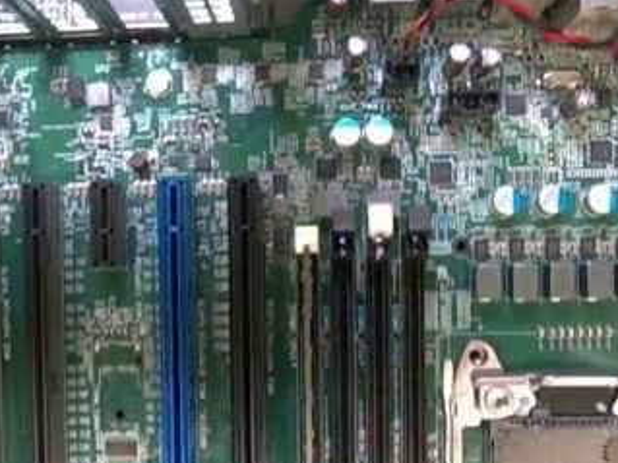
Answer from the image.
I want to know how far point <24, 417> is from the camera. 22 cm.
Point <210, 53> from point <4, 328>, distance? 10 cm.
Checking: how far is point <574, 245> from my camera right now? 23 cm.
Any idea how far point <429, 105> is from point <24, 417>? 15 cm.
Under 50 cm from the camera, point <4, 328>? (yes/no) Yes.
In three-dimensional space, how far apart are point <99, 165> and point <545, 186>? 13 cm.
